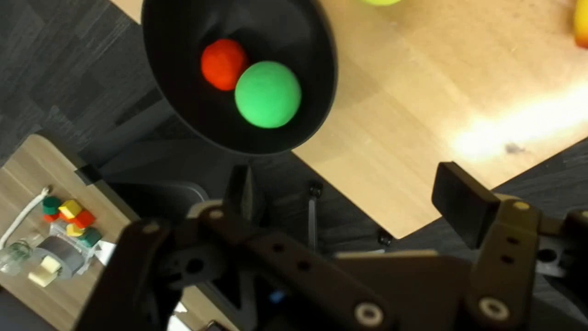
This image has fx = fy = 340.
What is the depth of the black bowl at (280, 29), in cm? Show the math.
Actual size ≈ 15.9 cm
Opposite edges: (155, 77), (336, 77)
Apparent size = 336 - 155 = 181 px
Depth = focal length × actual size / apparent size = 340 × 15.9 / 181 = 29.9 cm
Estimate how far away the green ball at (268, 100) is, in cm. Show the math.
Actual size ≈ 5.7 cm
Opposite edges: (268, 61), (268, 128)
Apparent size = 128 - 61 = 67 px
Depth = focal length × actual size / apparent size = 340 × 5.7 / 67 = 28.9 cm
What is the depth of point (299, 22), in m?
0.30
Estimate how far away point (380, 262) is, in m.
0.09
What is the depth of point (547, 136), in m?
0.28
